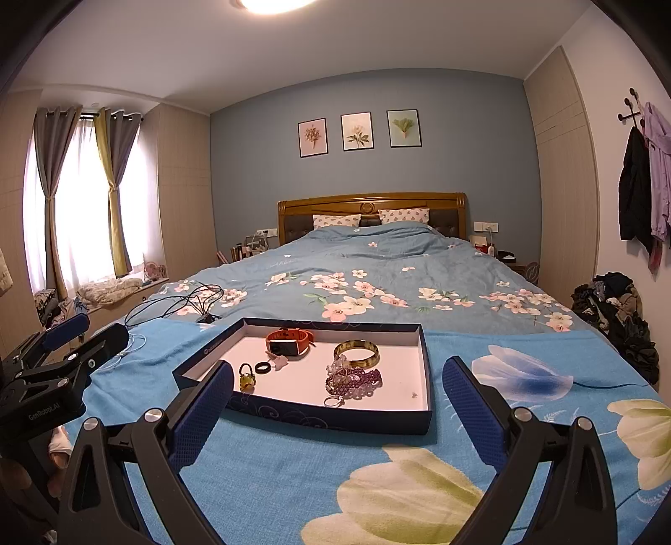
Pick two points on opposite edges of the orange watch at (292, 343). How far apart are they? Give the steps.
Actual size ≈ 6.7 cm
Opposite edges: (266, 343), (311, 343)
Size in the image = 311 - 266 = 45 px
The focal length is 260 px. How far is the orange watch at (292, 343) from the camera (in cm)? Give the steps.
Depth = focal length * actual size / size in the image = 260 * 6.7 / 45 = 38.7 cm
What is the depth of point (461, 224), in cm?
205.7
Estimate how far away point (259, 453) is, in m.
0.193
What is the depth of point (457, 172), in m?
2.002
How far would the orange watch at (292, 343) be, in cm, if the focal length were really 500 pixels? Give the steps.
Depth = focal length * actual size / size in the image = 500 * 6.7 / 45 = 74.4 cm
